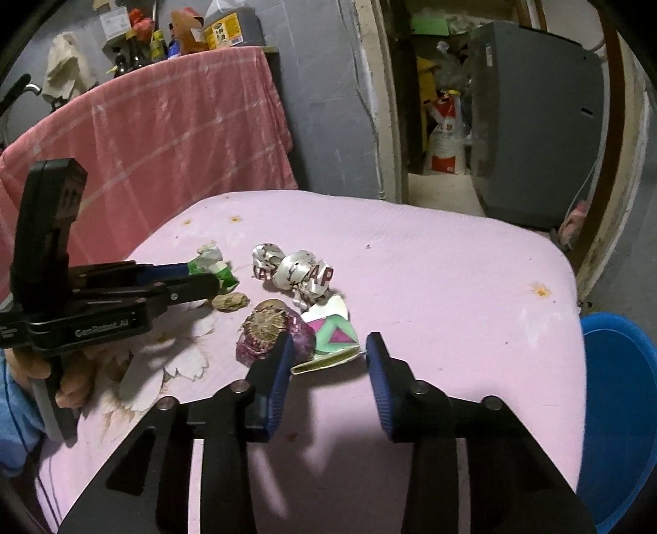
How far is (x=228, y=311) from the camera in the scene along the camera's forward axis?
0.547 feet

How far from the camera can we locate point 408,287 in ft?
0.489

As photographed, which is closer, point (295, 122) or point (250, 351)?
point (250, 351)

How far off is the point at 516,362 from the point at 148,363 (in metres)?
0.220

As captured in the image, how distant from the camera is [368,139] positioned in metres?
0.552

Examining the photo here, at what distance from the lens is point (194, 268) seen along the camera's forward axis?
17.3cm

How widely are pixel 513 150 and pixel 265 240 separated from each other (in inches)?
37.21

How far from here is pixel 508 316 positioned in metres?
0.115

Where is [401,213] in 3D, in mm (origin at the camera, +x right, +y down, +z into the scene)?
(67, -53, 213)

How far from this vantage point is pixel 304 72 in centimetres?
46.3

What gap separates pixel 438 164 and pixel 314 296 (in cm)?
146.0

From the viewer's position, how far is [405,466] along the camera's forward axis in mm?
78

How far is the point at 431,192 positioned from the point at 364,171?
0.724 metres

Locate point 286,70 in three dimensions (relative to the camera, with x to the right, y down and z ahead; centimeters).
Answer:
(-9.7, -50.0, 46.8)

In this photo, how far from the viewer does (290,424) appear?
0.332ft

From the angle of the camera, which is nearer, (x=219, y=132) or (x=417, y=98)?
(x=219, y=132)

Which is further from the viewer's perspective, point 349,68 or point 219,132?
point 349,68

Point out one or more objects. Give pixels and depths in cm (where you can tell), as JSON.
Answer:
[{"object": "white lettered ribbon", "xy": [295, 271], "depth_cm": 15.0}, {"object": "blue bucket", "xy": [616, 410]}, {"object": "wrapper", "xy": [211, 263], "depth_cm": 18.0}, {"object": "flat tan peel", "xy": [230, 301], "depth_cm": 16.9}]
